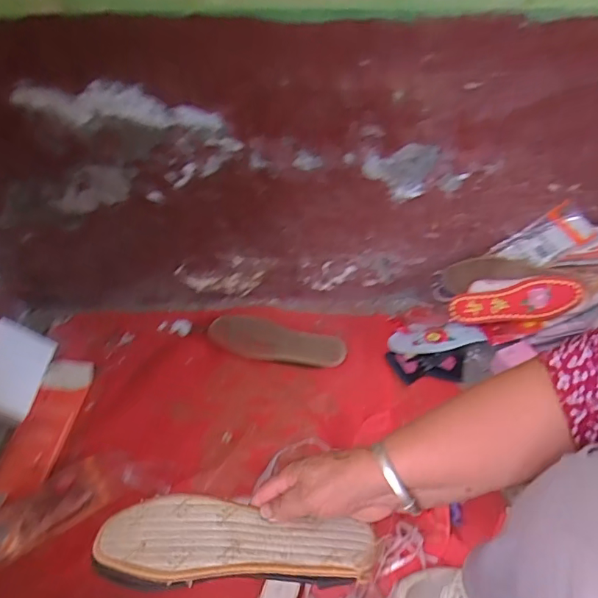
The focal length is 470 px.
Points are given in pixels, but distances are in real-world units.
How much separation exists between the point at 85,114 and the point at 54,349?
0.423 metres

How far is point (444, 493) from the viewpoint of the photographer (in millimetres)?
360

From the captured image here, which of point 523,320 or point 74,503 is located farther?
point 523,320

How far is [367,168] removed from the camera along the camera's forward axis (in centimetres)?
76.5

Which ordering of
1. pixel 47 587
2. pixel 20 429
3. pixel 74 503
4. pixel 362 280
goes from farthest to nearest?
pixel 362 280
pixel 20 429
pixel 74 503
pixel 47 587

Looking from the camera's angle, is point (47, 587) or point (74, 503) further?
point (74, 503)

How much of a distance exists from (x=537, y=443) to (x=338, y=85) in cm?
53.8

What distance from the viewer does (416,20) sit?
621 mm

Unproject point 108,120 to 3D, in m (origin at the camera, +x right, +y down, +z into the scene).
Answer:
(-0.274, -0.256, 0.689)

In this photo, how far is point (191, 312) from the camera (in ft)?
3.160

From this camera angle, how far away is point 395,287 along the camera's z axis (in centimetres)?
94.7

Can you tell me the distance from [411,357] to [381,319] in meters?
0.115

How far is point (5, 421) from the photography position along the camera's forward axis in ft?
2.506

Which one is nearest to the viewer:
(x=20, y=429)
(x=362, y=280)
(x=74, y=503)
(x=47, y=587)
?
(x=47, y=587)

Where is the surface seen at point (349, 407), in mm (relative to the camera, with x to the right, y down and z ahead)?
(86, 186, 792)

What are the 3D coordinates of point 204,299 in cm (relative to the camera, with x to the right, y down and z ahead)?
(-19.6, 0.2, 97.4)

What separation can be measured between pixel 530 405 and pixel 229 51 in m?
0.569

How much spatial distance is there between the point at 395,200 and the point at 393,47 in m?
0.242

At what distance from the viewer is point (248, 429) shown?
2.552 ft

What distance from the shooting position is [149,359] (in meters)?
0.884

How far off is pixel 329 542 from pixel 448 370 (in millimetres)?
533

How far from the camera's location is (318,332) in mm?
897
